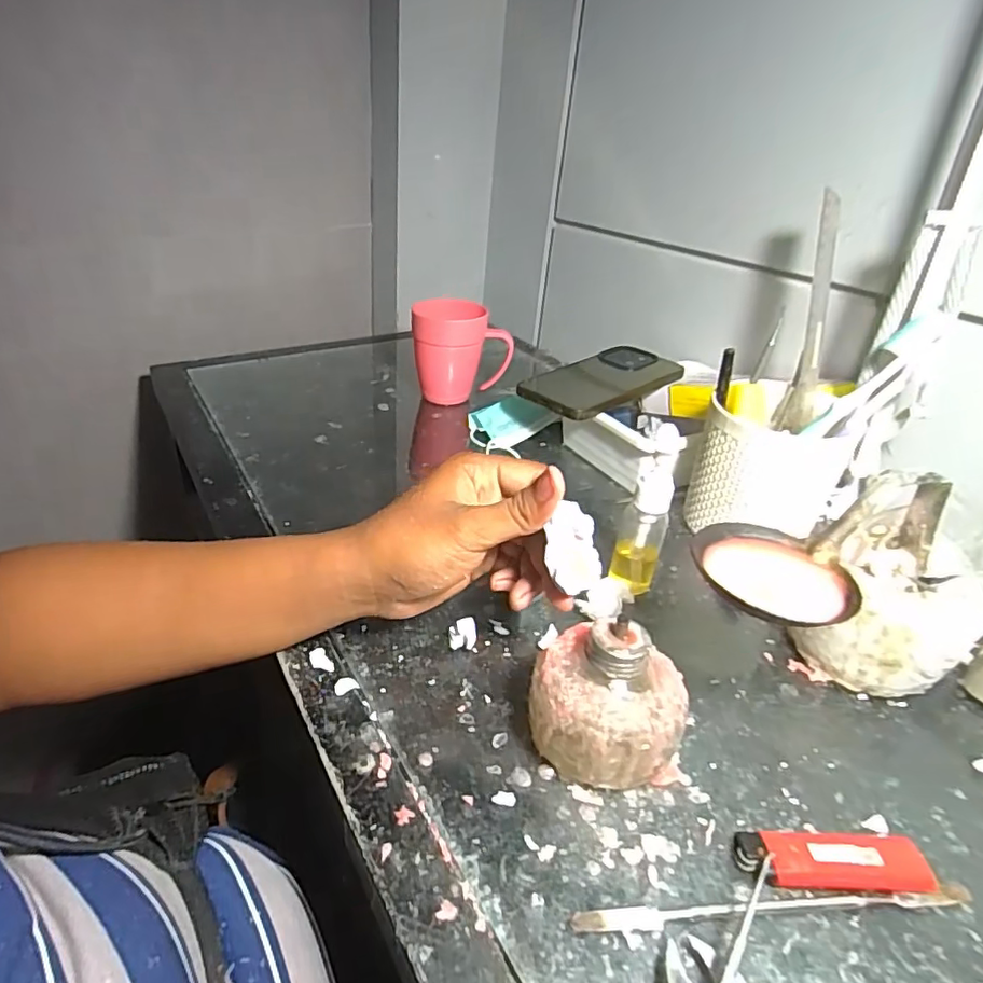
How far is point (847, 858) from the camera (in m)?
0.264
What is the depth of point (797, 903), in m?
0.255
